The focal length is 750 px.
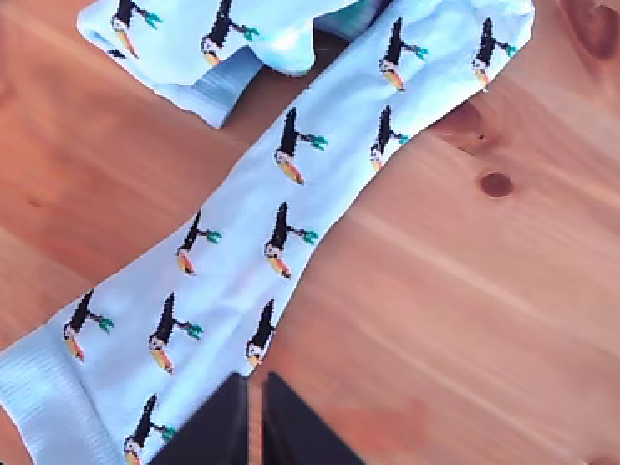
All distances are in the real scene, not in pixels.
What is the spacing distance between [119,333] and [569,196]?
0.677 feet

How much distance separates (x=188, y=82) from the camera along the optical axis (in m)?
0.312

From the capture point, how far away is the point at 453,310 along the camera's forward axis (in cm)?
33.7

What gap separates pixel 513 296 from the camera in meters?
0.339

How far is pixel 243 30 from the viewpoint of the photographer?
0.307 metres

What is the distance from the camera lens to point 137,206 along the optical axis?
34.2 cm

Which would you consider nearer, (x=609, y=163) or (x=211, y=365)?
(x=211, y=365)

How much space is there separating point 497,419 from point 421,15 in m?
0.176

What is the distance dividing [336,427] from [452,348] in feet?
0.198

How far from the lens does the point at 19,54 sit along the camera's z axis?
0.354 metres

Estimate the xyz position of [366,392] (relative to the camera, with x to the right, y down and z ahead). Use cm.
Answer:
(2.4, 6.9, 33.0)

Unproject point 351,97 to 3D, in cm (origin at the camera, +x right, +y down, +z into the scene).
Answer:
(1.8, -5.8, 32.8)

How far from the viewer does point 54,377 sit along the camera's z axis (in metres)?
0.314

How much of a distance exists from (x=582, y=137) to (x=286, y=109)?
0.440 feet

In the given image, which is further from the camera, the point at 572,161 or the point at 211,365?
the point at 572,161

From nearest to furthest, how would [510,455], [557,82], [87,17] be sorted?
[87,17] → [510,455] → [557,82]

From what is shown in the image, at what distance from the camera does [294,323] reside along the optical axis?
335mm

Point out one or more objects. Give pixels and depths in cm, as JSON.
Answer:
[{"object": "long light-blue bird sock", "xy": [264, 253], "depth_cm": 32.0}]
